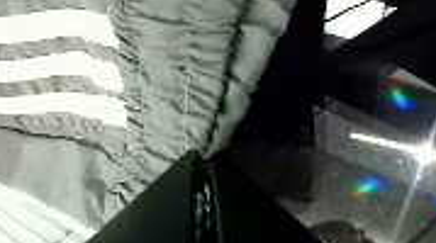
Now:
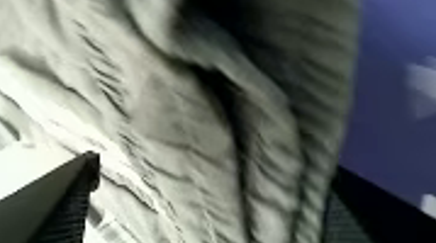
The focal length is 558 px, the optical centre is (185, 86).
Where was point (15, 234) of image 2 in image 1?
on the gripper
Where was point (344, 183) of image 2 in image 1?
on the gripper
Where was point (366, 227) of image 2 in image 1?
on the gripper
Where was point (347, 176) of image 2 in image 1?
on the gripper
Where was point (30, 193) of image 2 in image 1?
on the gripper
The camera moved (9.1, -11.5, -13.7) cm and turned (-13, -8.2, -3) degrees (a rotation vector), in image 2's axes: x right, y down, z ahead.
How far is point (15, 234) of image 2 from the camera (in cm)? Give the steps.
Same point in image 1: it moves with the camera, so can't triangulate
Depth: about 11.7 cm
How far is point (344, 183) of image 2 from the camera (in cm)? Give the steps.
Same point in image 1: it moves with the camera, so can't triangulate
Depth: about 12.9 cm
